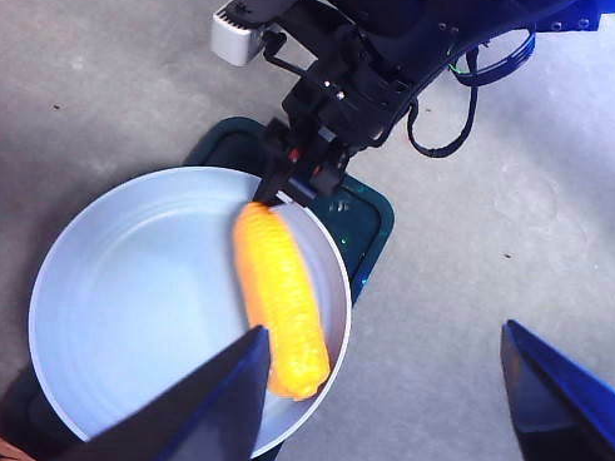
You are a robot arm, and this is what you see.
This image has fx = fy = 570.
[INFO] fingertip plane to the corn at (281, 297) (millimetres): 230
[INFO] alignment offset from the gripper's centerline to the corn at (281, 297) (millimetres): left: 72, down: 122
